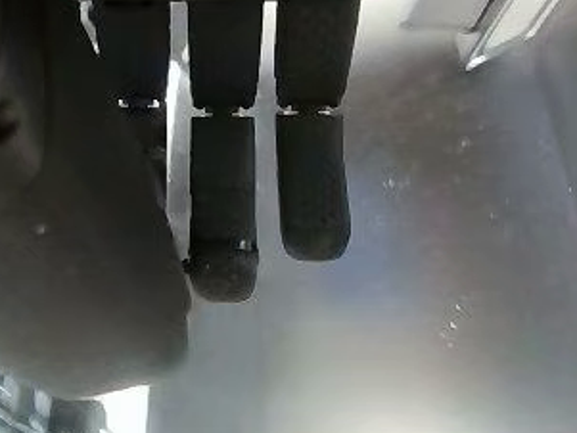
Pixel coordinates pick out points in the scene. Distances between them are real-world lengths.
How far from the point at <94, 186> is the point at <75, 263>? Around 0.010 m
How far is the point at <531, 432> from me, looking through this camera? Around 0.226 m
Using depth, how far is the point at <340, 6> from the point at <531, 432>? Around 0.174 m
